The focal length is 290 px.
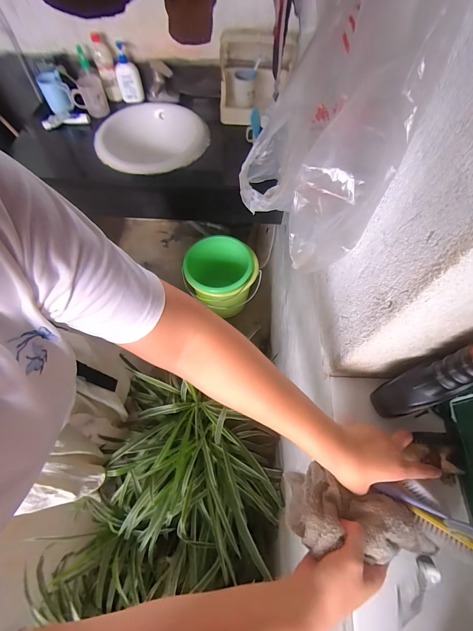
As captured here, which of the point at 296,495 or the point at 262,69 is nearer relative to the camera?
the point at 296,495

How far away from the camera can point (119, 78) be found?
1.08 meters

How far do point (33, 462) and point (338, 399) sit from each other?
43.0cm

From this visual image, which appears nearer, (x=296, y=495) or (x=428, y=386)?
(x=428, y=386)

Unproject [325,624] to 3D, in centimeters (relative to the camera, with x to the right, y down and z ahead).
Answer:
(8.8, 30.4, 28.5)

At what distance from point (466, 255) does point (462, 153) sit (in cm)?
7.4

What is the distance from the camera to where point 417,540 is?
0.34 m

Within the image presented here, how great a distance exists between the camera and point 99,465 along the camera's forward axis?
821mm

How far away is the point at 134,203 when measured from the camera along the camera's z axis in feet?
3.71

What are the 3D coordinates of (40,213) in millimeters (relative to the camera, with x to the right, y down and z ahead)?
(-135, -70, 200)

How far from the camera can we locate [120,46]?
1026 mm

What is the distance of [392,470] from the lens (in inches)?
13.87

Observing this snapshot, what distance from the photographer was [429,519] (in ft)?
1.17

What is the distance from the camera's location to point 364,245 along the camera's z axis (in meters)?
0.37

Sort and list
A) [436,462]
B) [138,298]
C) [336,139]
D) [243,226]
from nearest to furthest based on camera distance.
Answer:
[138,298], [336,139], [436,462], [243,226]

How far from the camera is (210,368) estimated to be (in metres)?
0.31

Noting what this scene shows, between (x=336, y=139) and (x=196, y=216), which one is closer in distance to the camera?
(x=336, y=139)

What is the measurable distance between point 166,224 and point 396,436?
1724mm

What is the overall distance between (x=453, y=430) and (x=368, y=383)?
0.427ft

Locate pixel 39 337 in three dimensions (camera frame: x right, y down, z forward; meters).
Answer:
(-0.181, 0.020, 0.266)

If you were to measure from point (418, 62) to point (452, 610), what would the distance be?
0.58 m

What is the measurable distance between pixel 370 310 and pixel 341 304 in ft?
0.35

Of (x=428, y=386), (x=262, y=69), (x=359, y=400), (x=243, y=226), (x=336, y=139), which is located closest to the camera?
(x=336, y=139)
